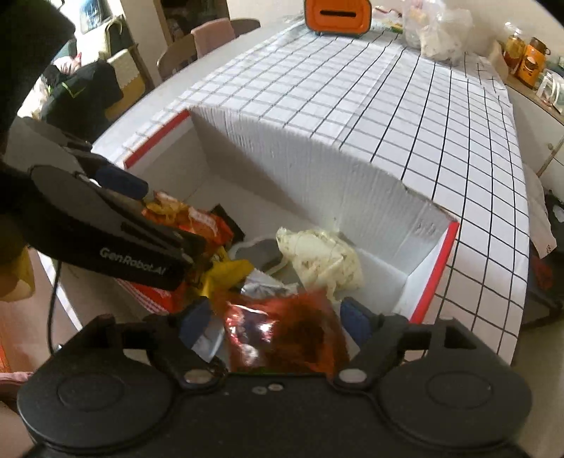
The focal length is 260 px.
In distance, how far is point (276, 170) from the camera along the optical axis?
250mm

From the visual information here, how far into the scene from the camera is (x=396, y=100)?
394 millimetres

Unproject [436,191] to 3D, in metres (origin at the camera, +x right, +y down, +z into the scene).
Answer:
(0.206, -0.062, 0.292)

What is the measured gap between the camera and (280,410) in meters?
0.05

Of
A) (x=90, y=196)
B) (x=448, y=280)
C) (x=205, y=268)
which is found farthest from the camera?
(x=448, y=280)

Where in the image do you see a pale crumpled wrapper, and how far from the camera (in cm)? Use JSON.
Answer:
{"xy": [320, 260], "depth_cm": 21.0}

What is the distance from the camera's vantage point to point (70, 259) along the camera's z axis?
0.08 meters

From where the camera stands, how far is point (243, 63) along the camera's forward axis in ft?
1.66

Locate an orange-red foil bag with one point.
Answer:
(289, 338)

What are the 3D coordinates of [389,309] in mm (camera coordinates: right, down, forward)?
(107, 67, 228)

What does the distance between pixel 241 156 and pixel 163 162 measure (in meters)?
0.09

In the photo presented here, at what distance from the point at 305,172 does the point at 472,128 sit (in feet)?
1.28

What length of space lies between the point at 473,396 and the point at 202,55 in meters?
0.99

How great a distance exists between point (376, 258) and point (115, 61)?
80.84 inches

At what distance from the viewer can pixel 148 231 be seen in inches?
4.45

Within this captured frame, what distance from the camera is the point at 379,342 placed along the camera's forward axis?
0.07 metres

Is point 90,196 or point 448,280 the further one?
point 448,280

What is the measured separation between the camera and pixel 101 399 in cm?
4.0

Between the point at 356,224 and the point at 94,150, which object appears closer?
the point at 356,224
